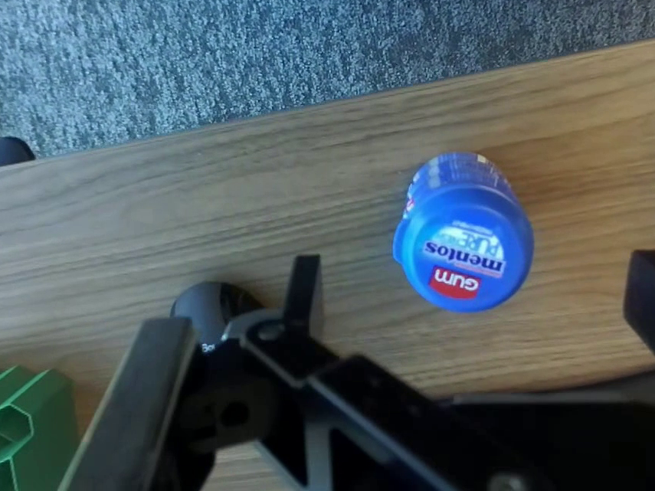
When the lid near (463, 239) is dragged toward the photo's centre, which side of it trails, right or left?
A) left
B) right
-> B)
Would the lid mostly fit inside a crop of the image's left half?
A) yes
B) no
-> B)
